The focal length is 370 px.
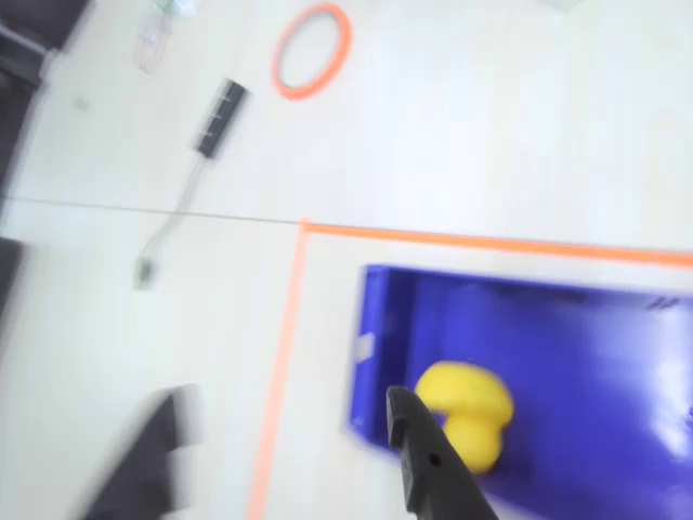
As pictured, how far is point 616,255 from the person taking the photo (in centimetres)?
21.8

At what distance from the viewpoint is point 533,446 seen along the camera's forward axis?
21.5 cm

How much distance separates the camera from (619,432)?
0.194 m

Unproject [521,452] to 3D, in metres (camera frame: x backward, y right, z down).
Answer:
(-0.217, 0.118, 0.097)

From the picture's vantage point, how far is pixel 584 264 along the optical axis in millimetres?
226

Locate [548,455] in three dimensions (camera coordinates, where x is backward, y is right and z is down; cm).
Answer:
(-21.0, 12.9, 9.5)

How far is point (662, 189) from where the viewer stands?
213 mm

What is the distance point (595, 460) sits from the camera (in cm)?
19.6

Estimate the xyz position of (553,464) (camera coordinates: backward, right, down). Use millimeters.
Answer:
(-207, 131, 99)

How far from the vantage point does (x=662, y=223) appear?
0.209 metres

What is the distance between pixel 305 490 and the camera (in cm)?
30.2

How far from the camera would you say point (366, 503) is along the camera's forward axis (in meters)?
0.267
